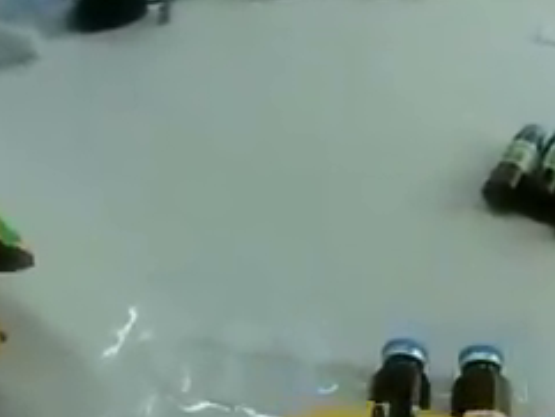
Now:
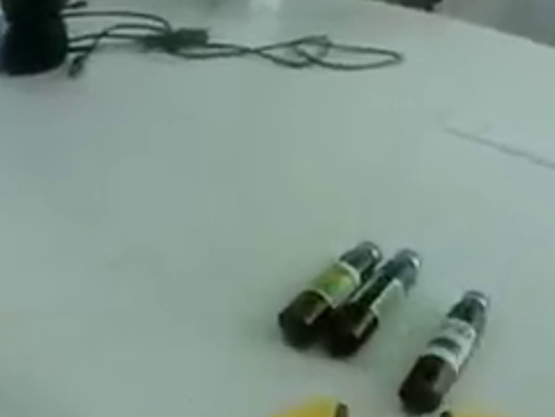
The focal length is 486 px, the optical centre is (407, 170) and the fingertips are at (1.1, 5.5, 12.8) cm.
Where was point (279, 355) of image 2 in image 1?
[487, 225]
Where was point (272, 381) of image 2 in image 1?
[485, 249]
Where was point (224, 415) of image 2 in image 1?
[446, 293]
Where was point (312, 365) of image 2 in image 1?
[514, 227]
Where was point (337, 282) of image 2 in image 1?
[523, 154]
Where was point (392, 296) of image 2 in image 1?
out of view
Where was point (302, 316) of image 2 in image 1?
[508, 182]
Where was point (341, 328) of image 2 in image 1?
[537, 188]
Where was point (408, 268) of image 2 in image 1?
out of view
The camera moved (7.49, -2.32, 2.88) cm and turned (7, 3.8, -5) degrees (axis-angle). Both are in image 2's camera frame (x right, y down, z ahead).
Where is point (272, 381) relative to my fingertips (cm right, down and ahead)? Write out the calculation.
Same point in image 1: (485, 249)
Lens distortion: too large to triangulate
Depth: about 17.8 cm
Right of the camera: about -5.4 cm
Down from the camera: about 8.5 cm
From the fingertips = (right, down, depth) - fingertips = (-5.4, 8.5, 17.8) - (1.1, 5.5, 12.8) = (-6.5, 3.0, 5.0) cm
Between the fingers? no
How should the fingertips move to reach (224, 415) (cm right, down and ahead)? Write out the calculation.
Same point in image 1: (446, 293)
Lens distortion: too large to triangulate
Depth: about 15.8 cm
Right of the camera: about -6.9 cm
Down from the camera: about 9.3 cm
From the fingertips = (right, down, depth) - fingertips = (-6.9, 9.3, 15.8) - (1.1, 5.5, 12.8) = (-8.0, 3.8, 3.0) cm
Between the fingers? no
